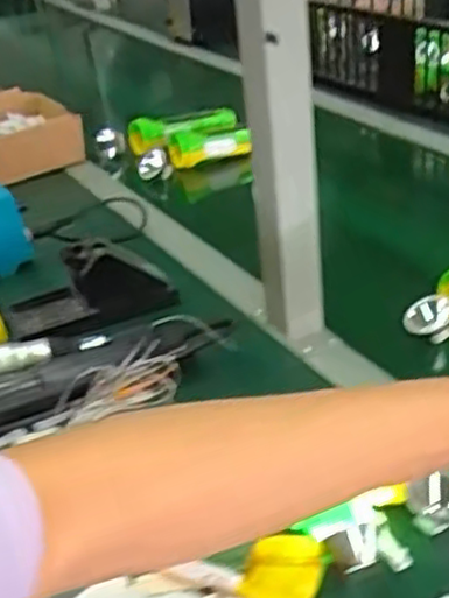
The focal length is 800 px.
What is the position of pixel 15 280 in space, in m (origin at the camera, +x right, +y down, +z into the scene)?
(-0.234, -0.020, 0.931)

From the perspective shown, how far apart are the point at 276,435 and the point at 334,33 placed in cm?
141.8

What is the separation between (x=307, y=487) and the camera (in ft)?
1.254

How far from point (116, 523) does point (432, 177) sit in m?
1.199

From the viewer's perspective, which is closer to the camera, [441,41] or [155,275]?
[155,275]

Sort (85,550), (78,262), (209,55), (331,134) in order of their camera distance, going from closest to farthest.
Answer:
(85,550) → (78,262) → (331,134) → (209,55)

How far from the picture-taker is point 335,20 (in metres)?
1.654

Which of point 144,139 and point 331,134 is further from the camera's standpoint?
point 331,134

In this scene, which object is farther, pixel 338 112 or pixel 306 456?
pixel 338 112

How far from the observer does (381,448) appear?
38.8 centimetres

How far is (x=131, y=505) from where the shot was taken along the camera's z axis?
362 mm

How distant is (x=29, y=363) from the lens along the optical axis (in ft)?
2.335

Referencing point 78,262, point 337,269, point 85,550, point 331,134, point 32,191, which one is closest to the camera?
point 85,550

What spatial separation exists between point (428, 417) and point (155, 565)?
5.93 inches

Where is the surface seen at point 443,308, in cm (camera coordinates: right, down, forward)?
(20.2, 0.8, 72.8)

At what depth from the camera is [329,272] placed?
5.375 feet

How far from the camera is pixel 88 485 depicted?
360 millimetres

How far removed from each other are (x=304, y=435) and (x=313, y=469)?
17 millimetres

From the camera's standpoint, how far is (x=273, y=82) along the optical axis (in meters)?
0.648

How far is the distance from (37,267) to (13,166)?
28.5 centimetres

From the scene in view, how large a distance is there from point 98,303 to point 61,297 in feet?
0.179

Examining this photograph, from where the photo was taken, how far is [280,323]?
753 mm

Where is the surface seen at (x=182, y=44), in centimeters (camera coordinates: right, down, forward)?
(-9.9, -61.8, 203.3)
